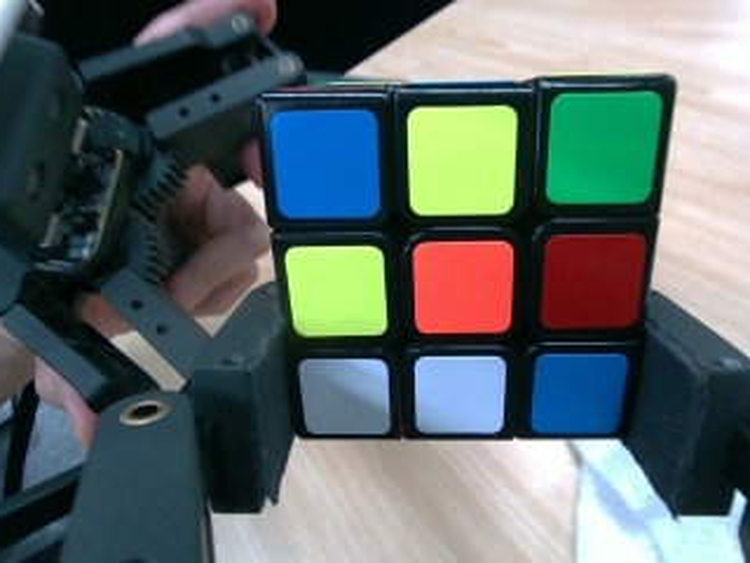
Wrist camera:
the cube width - 5.8cm.
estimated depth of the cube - 7.8cm.
